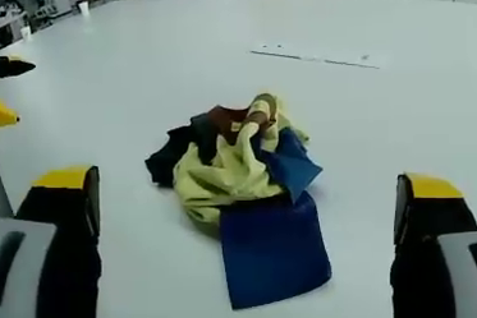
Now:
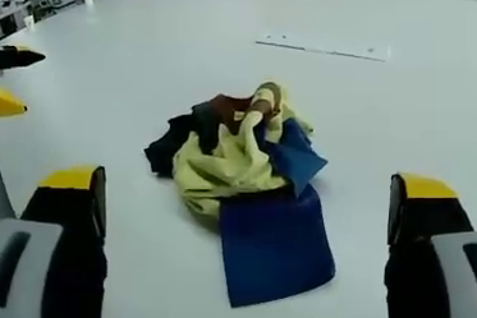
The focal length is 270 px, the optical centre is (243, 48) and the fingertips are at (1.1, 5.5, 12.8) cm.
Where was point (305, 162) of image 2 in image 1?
[301, 170]
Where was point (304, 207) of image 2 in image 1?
[301, 213]
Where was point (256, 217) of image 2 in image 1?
[255, 224]
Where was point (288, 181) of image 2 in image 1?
[284, 189]
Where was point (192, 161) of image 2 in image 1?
[192, 171]
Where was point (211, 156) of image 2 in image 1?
[210, 166]
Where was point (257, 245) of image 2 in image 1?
[256, 252]
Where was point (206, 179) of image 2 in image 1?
[206, 188]
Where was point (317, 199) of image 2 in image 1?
[313, 206]
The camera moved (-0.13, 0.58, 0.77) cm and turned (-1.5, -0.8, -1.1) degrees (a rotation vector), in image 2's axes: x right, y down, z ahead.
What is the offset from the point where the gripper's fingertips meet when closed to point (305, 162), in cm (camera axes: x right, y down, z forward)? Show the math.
In image 1: (301, 170)
Lens distortion: too large to triangulate
Estimated depth: about 22.7 cm
Right of the camera: about 5.7 cm
Down from the camera: about 10.5 cm
From the fingertips = (right, down, depth) - fingertips = (5.7, 10.5, 22.7) - (1.1, 5.5, 12.8) = (4.6, 5.0, 9.9) cm
Between the fingers? no
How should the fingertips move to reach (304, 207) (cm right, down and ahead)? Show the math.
In image 1: (301, 213)
Lens distortion: too large to triangulate
Estimated depth: about 21.1 cm
Right of the camera: about 5.6 cm
Down from the camera: about 14.5 cm
From the fingertips = (right, down, depth) - fingertips = (5.6, 14.5, 21.1) - (1.1, 5.5, 12.8) = (4.5, 9.0, 8.3) cm
Between the fingers? no
